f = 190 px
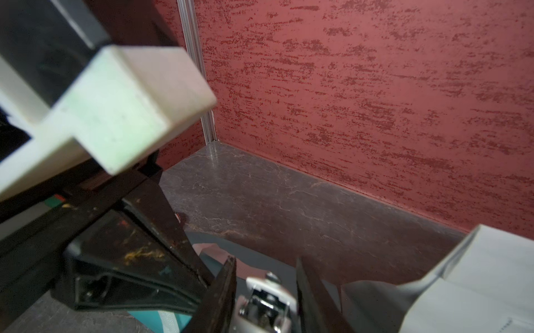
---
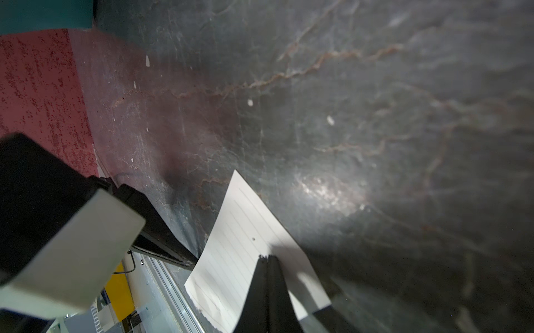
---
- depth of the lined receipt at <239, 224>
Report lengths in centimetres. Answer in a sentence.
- From where the picture was taken, the lined receipt at <239, 224> is about 11.1cm away.
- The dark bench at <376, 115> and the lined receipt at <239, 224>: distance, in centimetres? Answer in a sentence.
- The direct distance between the dark bench at <376, 115> and the lined receipt at <239, 224> works out to 8.8cm.
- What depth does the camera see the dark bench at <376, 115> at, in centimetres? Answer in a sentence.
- In this image, the depth of the dark bench at <376, 115> is roughly 5.3cm.
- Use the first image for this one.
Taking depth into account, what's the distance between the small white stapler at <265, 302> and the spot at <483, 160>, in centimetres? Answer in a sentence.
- A straight line from the small white stapler at <265, 302> to the spot at <483, 160> would be 49.9cm long.
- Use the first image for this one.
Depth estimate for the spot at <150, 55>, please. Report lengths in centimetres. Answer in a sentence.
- From where the picture was taken, the spot at <150, 55> is about 5.0cm away.
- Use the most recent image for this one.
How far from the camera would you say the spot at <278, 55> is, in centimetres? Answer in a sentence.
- The depth of the spot at <278, 55> is 7.1cm.
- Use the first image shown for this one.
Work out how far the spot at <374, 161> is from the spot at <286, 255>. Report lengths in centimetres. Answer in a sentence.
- Taking depth into account, the spot at <374, 161> and the spot at <286, 255> are 30.3cm apart.
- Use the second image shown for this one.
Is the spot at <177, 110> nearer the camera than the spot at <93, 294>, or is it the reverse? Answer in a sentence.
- Of the spot at <93, 294> and the spot at <177, 110>, the one nearer the lens is the spot at <93, 294>.
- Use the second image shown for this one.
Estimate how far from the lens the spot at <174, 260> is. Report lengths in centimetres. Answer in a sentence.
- In camera coordinates, the spot at <174, 260> has a depth of 16.6cm.
